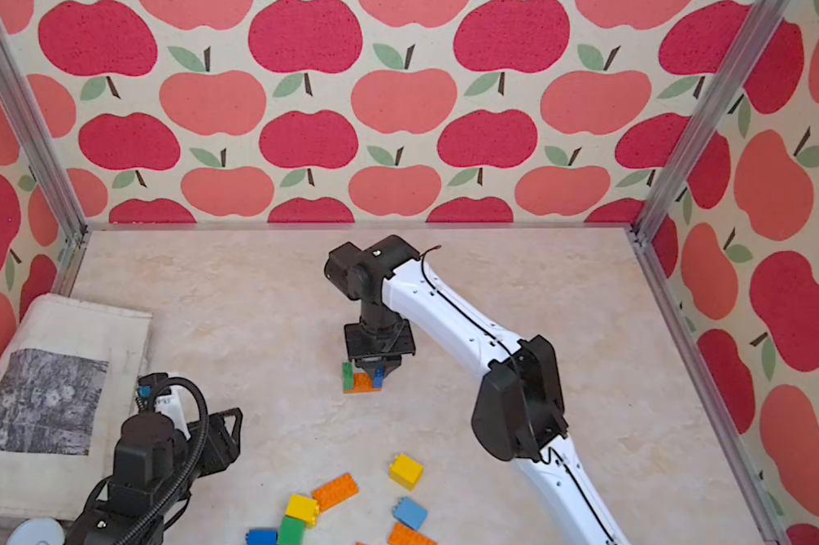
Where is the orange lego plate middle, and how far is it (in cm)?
(404, 538), 83.4 cm
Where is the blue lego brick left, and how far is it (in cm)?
(260, 544), 81.4 cm
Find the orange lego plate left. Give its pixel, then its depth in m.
(339, 491), 0.880 m
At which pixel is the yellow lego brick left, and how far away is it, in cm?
(305, 508), 84.4 cm
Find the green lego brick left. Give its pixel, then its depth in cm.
(291, 530), 83.2 cm
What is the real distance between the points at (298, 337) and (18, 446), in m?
0.468
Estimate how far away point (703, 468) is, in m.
0.908
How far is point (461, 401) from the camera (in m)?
0.981
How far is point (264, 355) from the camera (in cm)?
104.9
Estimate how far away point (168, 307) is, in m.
1.114
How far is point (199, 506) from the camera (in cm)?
87.0
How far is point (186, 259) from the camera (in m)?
1.194
